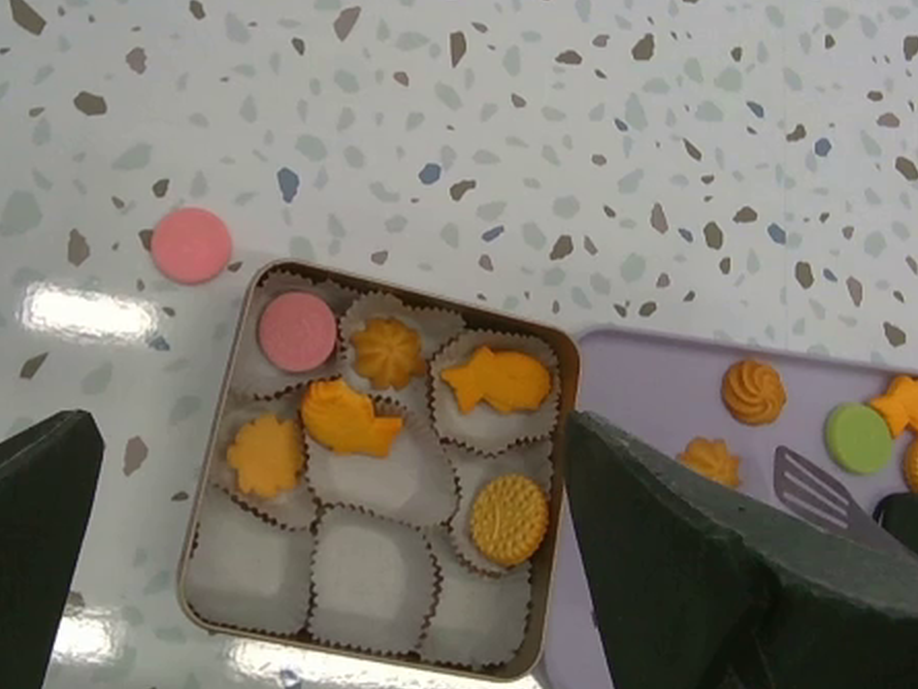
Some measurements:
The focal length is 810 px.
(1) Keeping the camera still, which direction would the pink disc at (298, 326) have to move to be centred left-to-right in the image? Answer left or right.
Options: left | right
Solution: right
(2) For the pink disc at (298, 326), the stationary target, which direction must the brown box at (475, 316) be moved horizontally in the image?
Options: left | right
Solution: left
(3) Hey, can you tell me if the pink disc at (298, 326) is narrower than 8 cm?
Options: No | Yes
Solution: Yes
